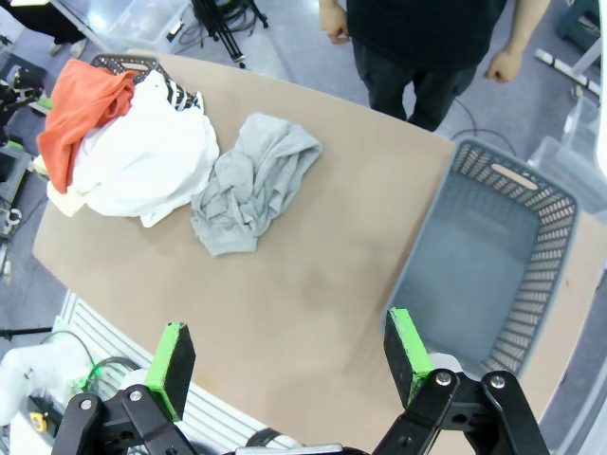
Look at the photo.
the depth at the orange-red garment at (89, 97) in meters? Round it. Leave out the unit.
0.48
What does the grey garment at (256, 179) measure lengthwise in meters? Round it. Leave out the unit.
0.26
